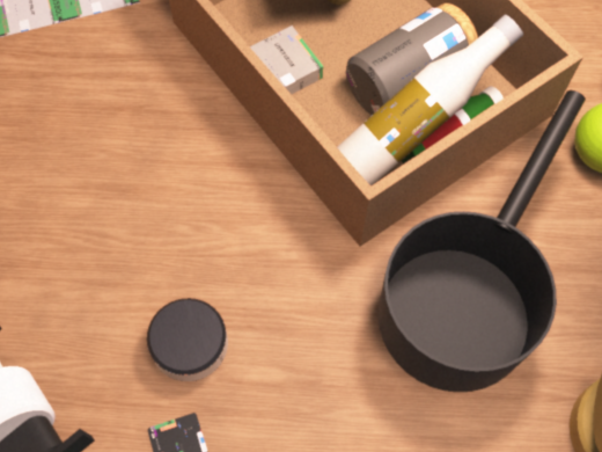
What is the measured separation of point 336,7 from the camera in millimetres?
1104

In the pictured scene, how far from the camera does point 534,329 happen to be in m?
0.89

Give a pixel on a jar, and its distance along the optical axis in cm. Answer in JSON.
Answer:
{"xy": [406, 53], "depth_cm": 97.2}

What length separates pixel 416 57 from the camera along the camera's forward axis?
0.97 m

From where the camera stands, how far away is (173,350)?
87.1 cm

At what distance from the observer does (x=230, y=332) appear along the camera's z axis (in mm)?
917

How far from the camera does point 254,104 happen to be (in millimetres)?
999

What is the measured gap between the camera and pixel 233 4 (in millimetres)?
1105

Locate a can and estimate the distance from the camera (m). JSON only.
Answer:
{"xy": [188, 340], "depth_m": 0.876}

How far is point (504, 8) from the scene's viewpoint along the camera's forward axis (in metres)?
0.98
